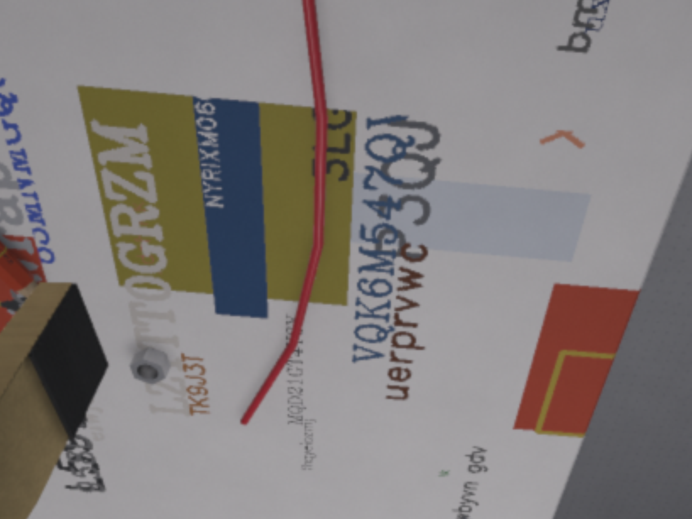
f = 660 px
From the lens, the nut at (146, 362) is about 338mm away.
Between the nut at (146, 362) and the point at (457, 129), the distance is 193mm.
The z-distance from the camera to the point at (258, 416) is 370mm.
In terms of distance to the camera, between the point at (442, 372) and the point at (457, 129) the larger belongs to the point at (442, 372).
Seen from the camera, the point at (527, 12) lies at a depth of 221mm.
